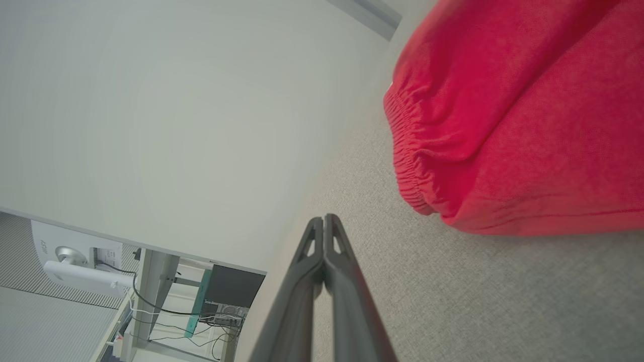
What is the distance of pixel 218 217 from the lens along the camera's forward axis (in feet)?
2.84

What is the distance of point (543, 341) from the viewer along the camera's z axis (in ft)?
0.37

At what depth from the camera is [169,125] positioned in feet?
2.30

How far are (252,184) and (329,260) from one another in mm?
775

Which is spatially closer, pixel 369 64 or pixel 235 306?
pixel 369 64

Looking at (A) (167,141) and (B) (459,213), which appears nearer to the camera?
(B) (459,213)

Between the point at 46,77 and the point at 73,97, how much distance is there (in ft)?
0.24

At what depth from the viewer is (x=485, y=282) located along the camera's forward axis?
0.471 feet

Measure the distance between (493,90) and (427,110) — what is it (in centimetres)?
3.5

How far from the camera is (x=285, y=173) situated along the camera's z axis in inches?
31.89

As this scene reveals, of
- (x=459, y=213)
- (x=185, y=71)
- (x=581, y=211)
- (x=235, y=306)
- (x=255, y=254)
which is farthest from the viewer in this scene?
(x=235, y=306)

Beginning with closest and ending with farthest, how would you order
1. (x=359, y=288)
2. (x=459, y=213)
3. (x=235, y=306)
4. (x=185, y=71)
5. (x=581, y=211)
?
(x=359, y=288) < (x=581, y=211) < (x=459, y=213) < (x=185, y=71) < (x=235, y=306)

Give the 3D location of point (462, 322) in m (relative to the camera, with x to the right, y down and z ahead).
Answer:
(0.085, 0.086, 0.147)

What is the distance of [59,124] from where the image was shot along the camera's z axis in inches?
26.26

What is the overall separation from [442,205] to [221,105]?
0.69 metres

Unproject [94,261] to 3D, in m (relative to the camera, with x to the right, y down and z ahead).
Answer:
(-0.964, 0.345, 1.015)

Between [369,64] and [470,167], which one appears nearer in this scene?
[470,167]

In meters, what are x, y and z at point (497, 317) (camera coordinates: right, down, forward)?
(0.096, 0.075, 0.132)

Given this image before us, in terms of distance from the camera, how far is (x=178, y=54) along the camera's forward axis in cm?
62.4

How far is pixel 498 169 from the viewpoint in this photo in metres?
0.12

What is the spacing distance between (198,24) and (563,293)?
2.550 feet

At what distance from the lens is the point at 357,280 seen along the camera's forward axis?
7.0 cm

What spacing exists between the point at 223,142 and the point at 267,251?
0.45m
